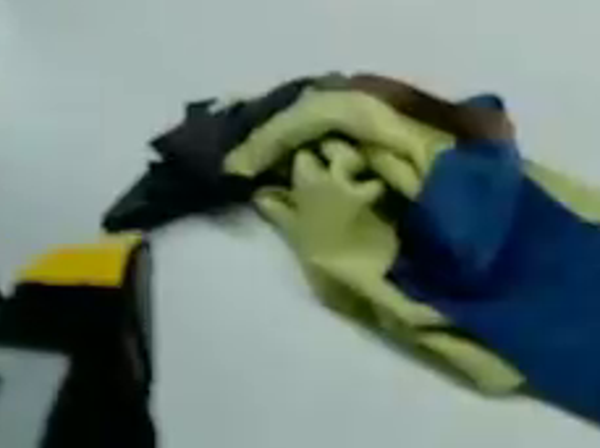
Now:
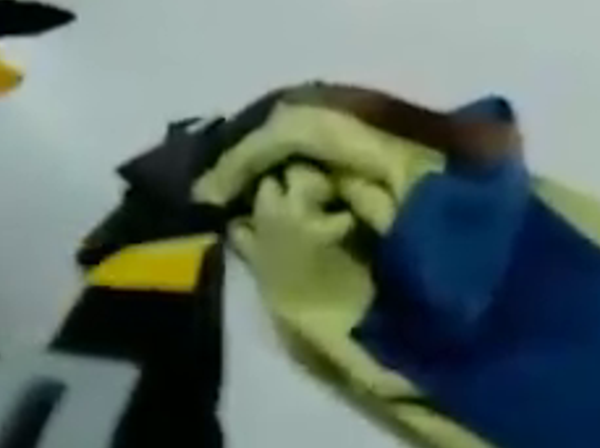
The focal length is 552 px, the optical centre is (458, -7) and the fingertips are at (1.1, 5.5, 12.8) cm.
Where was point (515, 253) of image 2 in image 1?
[515, 217]
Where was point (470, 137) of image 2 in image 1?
[475, 124]
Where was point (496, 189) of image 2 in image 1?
[497, 166]
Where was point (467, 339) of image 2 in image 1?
[479, 281]
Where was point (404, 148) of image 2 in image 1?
[422, 129]
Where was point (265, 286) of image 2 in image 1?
[298, 243]
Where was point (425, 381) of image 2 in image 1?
[453, 311]
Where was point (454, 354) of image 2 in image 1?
[470, 293]
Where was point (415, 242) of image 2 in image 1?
[440, 203]
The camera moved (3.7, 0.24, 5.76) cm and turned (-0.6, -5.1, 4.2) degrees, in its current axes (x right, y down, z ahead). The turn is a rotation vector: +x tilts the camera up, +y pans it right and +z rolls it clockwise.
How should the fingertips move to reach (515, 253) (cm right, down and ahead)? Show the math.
In image 1: (515, 217)
Lens distortion: large, but it has little effect on this depth
Without the rotation = (515, 217) rotated by (0.6, 5.1, -4.2) degrees = (581, 207)
Parallax in x = 581 - 515 = 66 px
Pixels from centre = 581 - 458 = 123 px
Depth = (focal length * move right - pixels from centre * move ahead) / parallax = (552 * 3.7 - 123 * 5.76) / 66 = (2042.4 - 708.48) / 66 = 1333.92 / 66 = 20.2 cm
Right of the camera ≈ 2.3 cm
Down from the camera ≈ 10.4 cm
From the fingertips = (right, down, depth) - fingertips = (2.3, 10.4, 20.2) - (1.1, 5.5, 12.8) = (1.2, 4.9, 7.4) cm
Between the fingers? no
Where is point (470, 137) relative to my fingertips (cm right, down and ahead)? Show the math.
In image 1: (475, 124)
Lens distortion: small
Without the rotation = (475, 124) rotated by (0.6, 5.1, -4.2) degrees = (534, 115)
Parallax in x = 534 - 470 = 64 px
Pixels from centre = 534 - 458 = 76 px
Depth = (focal length * move right - pixels from centre * move ahead) / parallax = (552 * 3.7 - 76 * 5.76) / 64 = (2042.4 - 437.76) / 64 = 1604.64 / 64 = 25.1 cm
Right of the camera ≈ 0.6 cm
Down from the camera ≈ 6.7 cm
From the fingertips = (right, down, depth) - fingertips = (0.6, 6.7, 25.1) - (1.1, 5.5, 12.8) = (-0.5, 1.2, 12.3) cm
Between the fingers? no
